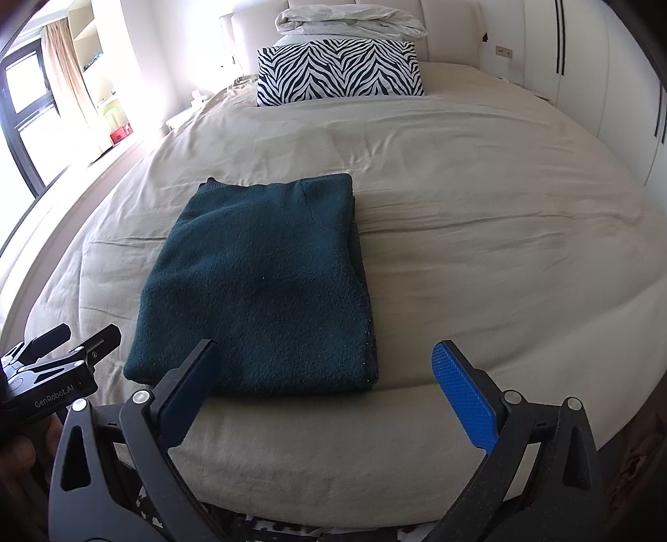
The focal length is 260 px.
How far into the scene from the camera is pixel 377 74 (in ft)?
2.231

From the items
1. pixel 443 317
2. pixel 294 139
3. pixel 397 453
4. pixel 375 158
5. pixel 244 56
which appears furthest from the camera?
pixel 244 56

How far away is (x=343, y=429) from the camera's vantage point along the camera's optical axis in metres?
0.165

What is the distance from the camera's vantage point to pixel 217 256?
0.779 ft

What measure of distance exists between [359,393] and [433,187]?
286 millimetres

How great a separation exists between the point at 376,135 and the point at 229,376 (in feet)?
1.587

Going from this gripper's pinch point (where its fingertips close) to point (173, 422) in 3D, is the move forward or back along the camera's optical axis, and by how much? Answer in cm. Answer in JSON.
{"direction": "back", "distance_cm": 6.9}

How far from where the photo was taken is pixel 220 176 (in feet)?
1.425

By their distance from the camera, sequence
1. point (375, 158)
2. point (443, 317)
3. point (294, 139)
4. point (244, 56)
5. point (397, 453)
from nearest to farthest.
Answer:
point (397, 453)
point (443, 317)
point (375, 158)
point (294, 139)
point (244, 56)

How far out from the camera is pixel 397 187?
33.9cm

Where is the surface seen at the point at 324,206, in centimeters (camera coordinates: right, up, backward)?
(-0.4, 6.5, -26.8)

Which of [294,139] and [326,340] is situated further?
[294,139]

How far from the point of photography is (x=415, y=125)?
482 millimetres

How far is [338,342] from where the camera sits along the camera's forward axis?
174 millimetres

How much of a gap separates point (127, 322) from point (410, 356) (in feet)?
1.081

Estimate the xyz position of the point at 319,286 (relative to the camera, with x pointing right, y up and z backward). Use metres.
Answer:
(-0.007, -0.016, -0.204)

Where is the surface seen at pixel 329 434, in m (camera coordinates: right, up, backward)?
(0.001, -0.127, -0.163)

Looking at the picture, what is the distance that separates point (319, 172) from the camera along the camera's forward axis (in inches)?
15.46

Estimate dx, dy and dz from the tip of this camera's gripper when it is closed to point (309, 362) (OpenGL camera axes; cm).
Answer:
(-1.4, -3.0, -3.9)

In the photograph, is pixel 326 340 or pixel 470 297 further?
pixel 470 297

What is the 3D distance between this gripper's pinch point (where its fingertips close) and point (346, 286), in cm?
7.4

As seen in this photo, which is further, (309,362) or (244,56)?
(244,56)

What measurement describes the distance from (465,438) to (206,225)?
33.1 cm

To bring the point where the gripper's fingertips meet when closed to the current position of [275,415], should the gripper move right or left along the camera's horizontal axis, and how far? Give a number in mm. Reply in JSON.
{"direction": "left", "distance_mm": 44}

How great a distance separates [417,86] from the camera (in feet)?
2.227

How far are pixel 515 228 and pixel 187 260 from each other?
0.390 meters

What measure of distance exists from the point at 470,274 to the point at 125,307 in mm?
424
